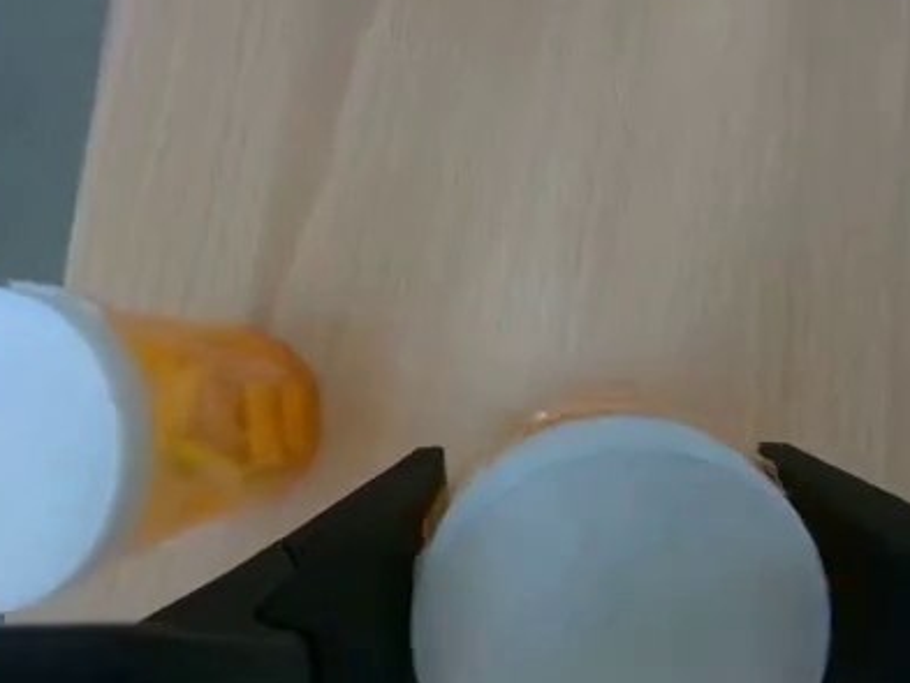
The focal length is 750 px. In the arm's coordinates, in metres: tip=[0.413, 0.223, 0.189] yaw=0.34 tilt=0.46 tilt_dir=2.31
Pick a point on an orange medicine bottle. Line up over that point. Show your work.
Orange medicine bottle: at (621, 600)
Where the gripper would land: (600, 482)
Error right in the image ≈ 0.006 m
Error up in the image ≈ -0.007 m
Image right, in the arm's axes = (cos(yaw), sin(yaw)) = (cos(0.34), sin(0.34)) = (0.943, 0.333)
Image up, in the arm's axes = (-sin(yaw), cos(yaw)) = (-0.333, 0.943)
Move = error right × image right + error up × image up = 0.006 × (0.943, 0.333) + (-0.007) × (-0.333, 0.943) = (0.008, -0.005) m
Target = tip + move = (0.413, 0.223) + (0.008, -0.005) = (0.421, 0.218) m
Distance to move = √(0.008² + (-0.005)²) = 0.009 m
Lined up before moving (within 0.02 m)? 0.009 < 0.02, so yes
